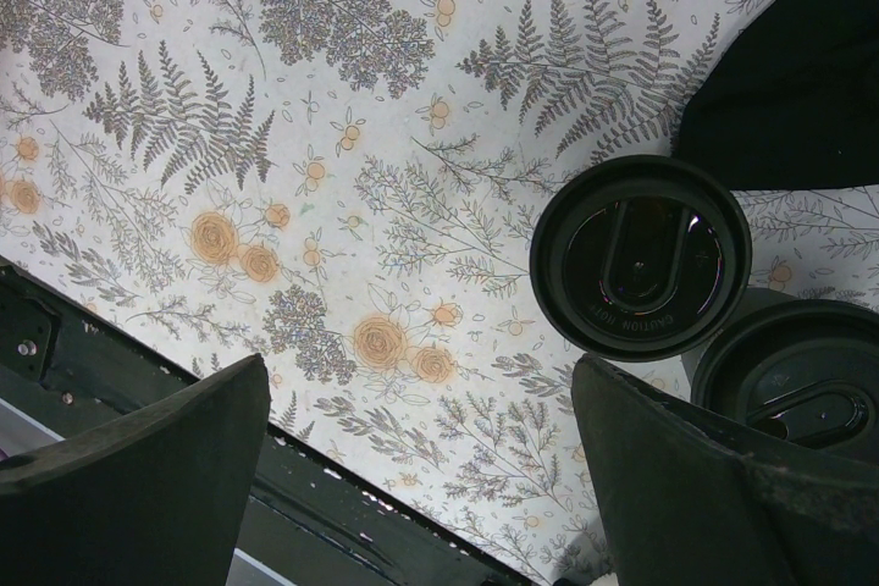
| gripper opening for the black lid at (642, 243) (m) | 0.086 |
